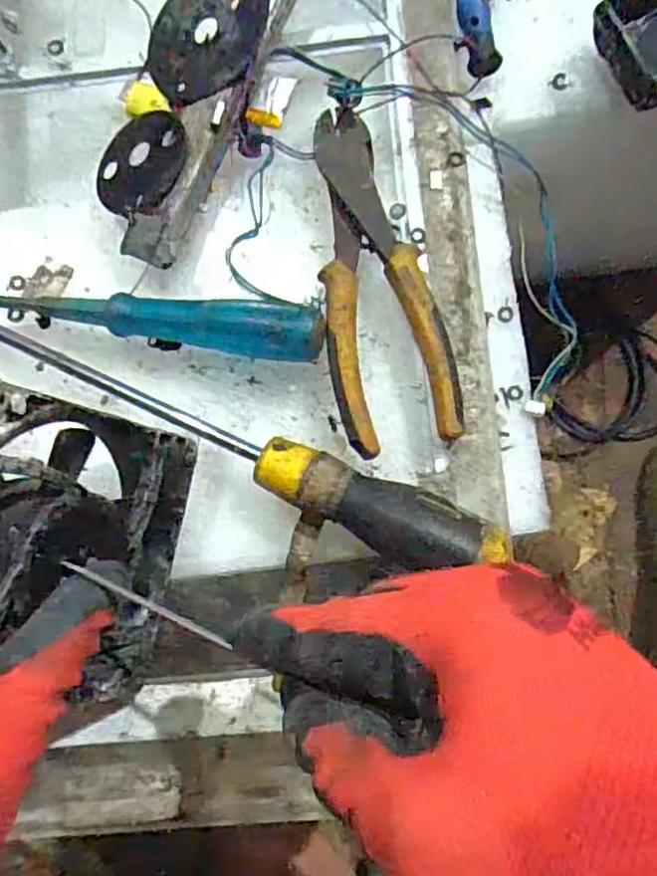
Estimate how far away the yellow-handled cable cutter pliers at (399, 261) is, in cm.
33.0
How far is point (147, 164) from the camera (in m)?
0.338
